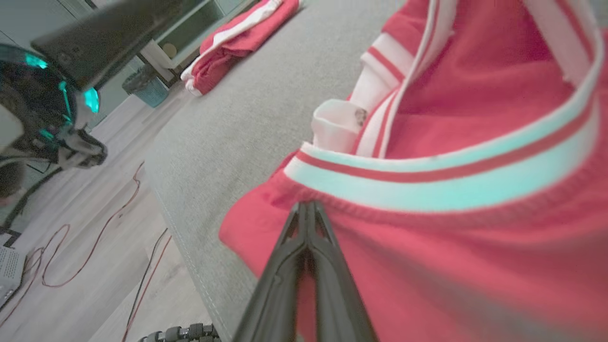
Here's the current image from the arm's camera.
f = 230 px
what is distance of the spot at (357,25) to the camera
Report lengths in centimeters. 23.0 cm
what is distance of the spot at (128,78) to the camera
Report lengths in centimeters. 173.7 cm
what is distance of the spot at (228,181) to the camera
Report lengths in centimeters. 20.4 cm
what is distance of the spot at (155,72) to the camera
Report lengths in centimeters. 173.3 cm
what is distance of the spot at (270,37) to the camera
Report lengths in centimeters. 35.2 cm
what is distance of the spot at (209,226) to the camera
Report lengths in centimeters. 19.4 cm
